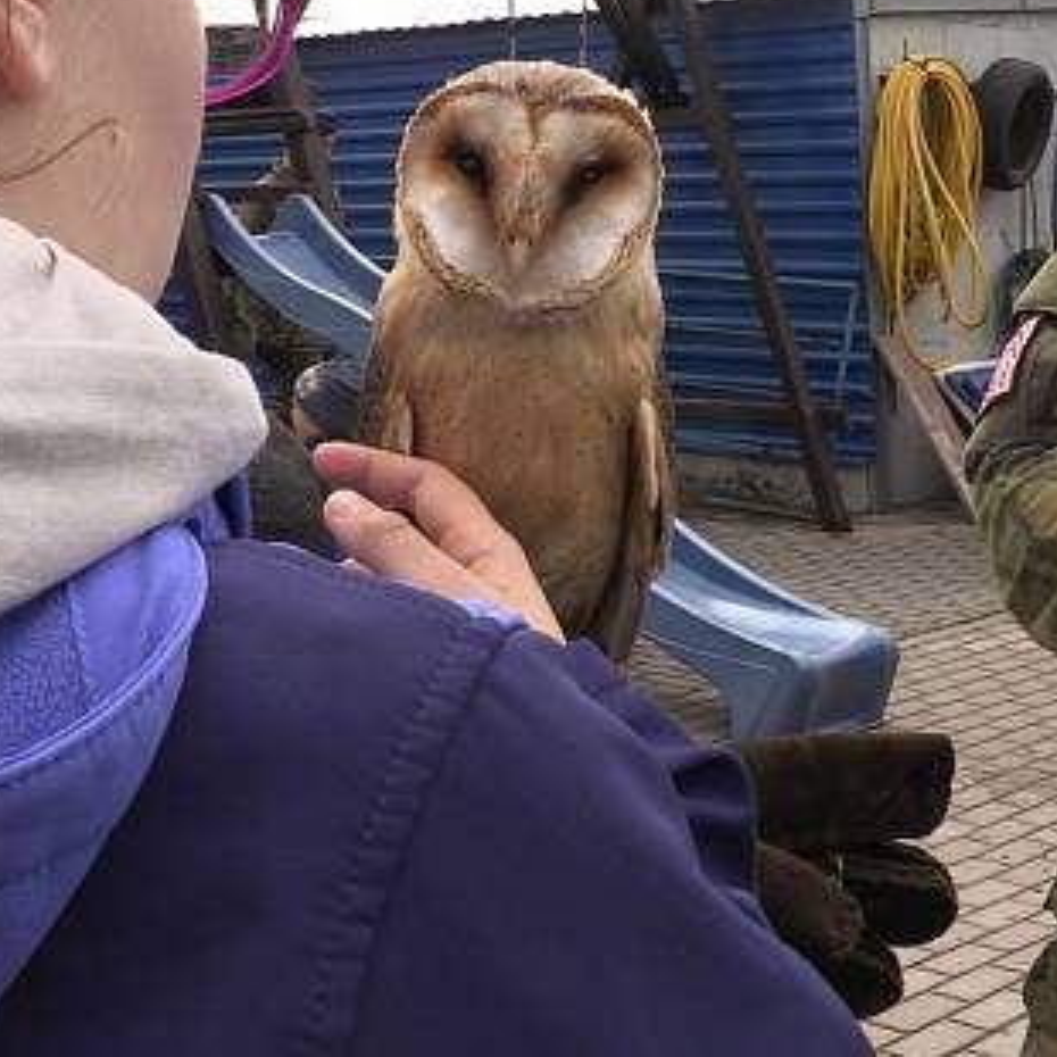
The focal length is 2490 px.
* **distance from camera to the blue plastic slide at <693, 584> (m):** 4.94
